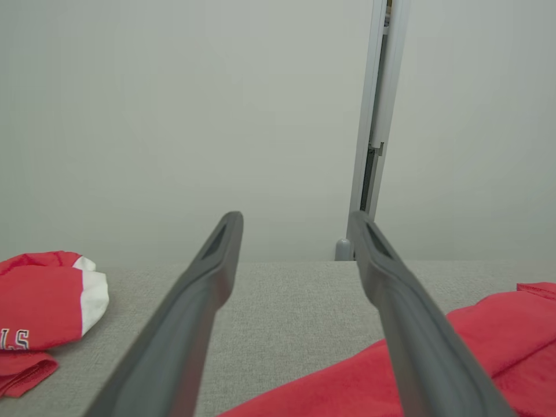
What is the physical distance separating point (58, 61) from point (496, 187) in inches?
43.43

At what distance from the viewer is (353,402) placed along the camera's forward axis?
194 millimetres

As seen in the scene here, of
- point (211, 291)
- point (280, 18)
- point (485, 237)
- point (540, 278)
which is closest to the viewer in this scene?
point (211, 291)

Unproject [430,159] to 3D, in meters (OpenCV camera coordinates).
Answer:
(0.400, -0.130, 0.701)

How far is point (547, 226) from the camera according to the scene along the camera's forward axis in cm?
77.2

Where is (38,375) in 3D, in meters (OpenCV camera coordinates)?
(-0.209, 0.145, 0.245)

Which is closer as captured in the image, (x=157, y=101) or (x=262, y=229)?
(x=157, y=101)

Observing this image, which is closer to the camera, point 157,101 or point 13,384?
point 13,384

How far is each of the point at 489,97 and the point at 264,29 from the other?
0.566 m

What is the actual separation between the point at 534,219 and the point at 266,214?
0.817 metres

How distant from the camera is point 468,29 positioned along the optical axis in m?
0.595

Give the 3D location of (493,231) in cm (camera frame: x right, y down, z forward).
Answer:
(65.8, 7.0, 77.7)

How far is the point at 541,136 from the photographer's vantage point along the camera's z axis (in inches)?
26.69

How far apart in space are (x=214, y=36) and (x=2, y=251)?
2.476 ft

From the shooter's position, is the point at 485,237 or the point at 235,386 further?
the point at 485,237

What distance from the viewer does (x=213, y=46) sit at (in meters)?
0.605

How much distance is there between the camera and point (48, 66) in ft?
1.999

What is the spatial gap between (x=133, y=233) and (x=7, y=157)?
0.314 metres

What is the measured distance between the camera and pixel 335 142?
0.675 metres

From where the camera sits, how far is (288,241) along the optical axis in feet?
2.498

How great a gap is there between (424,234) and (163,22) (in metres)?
0.820

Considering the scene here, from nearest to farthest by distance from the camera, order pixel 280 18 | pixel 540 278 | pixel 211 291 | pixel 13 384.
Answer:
pixel 211 291 < pixel 13 384 < pixel 540 278 < pixel 280 18

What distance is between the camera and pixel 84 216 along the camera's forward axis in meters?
0.722
